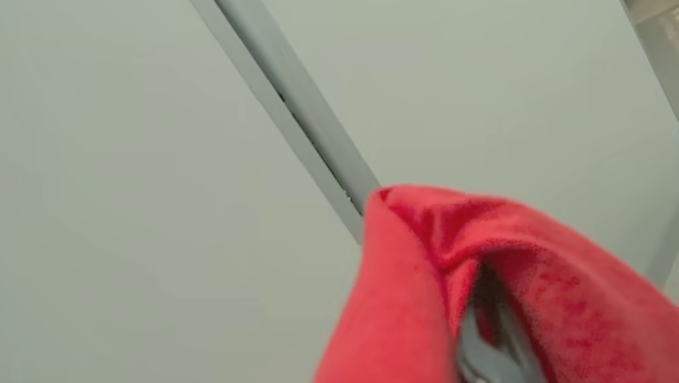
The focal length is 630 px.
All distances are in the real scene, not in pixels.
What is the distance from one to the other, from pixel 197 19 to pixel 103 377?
0.360 m

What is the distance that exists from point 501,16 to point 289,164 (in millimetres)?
547

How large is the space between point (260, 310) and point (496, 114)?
0.523m

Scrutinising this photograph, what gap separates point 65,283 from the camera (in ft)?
1.726

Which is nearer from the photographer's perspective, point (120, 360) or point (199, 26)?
point (120, 360)

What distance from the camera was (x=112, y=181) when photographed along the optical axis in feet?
1.883

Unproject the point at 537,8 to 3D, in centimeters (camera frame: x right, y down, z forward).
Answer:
(36.6, -33.7, 113.7)

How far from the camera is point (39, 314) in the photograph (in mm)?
508

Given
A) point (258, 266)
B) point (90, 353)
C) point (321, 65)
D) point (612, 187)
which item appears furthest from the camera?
point (612, 187)

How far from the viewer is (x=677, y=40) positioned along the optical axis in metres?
3.267

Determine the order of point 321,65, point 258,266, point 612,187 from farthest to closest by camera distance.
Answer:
point 612,187 > point 321,65 > point 258,266

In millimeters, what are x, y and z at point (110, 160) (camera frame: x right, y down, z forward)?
(-196, -26, 577)

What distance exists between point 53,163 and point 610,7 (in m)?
1.218

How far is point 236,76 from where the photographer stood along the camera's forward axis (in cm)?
68.6

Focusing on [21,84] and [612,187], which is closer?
[21,84]

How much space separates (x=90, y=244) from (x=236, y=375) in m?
0.174

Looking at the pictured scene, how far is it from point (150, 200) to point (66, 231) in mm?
78

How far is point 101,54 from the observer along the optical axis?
0.600m

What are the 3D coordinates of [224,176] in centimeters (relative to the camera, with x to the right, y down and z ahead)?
(-11.1, -1.4, 64.6)

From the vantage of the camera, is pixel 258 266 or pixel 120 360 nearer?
pixel 120 360

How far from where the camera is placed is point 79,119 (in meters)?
0.571

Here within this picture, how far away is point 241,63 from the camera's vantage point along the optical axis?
27.29 inches

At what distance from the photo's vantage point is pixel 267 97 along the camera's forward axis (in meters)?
0.704
